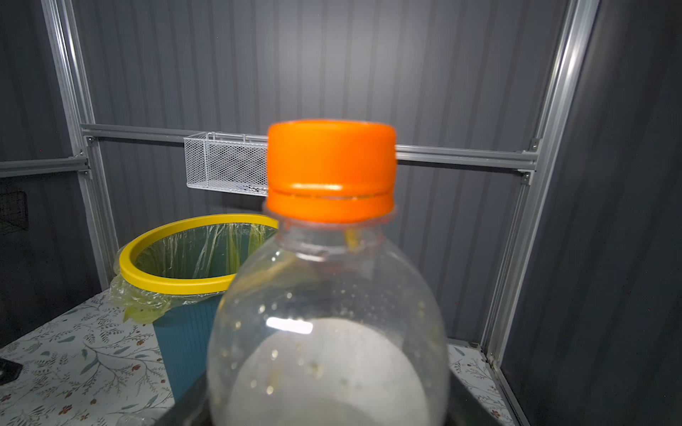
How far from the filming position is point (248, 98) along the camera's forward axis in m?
0.60

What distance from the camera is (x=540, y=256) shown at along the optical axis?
49.7 centimetres

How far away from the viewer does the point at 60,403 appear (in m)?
0.44

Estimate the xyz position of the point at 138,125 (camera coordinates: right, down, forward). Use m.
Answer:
(-0.546, -0.224, 0.687)

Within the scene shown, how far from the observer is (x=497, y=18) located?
0.47 meters

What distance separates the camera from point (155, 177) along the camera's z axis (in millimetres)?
720

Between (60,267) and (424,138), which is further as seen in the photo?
(60,267)

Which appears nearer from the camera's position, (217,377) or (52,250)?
(217,377)

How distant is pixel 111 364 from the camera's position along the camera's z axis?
520 millimetres

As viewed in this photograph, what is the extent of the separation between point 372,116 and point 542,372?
0.60 metres

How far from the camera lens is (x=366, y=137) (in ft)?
0.21

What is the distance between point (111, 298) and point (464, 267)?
692 millimetres

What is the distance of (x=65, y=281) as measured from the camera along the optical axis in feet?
2.33

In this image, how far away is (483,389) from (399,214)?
389 millimetres

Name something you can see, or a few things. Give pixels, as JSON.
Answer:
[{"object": "upright clear orange-capped bottle", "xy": [329, 295]}]

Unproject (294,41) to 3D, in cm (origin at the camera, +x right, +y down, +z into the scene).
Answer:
(-7.8, -35.9, 54.8)

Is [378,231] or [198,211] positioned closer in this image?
[378,231]

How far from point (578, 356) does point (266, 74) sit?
0.80m
